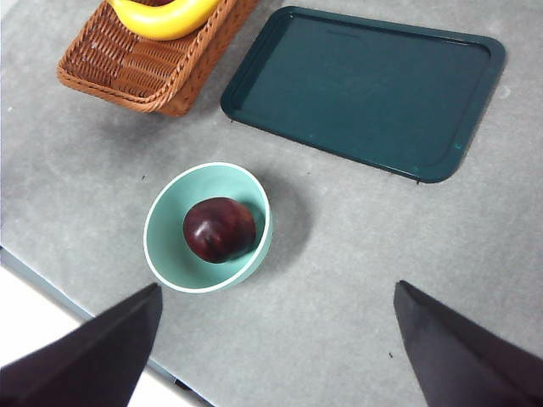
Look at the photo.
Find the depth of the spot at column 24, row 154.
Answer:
about 525 mm
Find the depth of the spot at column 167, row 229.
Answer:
about 358 mm
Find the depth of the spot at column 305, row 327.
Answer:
about 329 mm
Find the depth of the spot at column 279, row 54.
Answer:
about 451 mm
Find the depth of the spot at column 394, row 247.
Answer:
about 332 mm
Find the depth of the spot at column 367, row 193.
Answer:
about 357 mm
